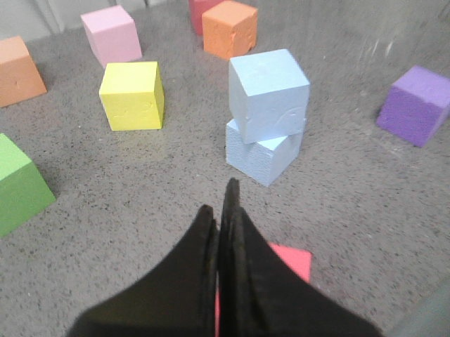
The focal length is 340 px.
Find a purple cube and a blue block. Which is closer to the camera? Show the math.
Purple cube: pixel (416, 108), depth ≈ 38.6 cm
Blue block: pixel (268, 82), depth ≈ 30.3 cm
Depths: 30.3 < 38.6
Answer: blue block
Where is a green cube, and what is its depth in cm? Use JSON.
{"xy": [25, 194], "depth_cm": 33.2}
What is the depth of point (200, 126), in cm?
44.1
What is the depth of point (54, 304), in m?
0.292
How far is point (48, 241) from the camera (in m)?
0.332
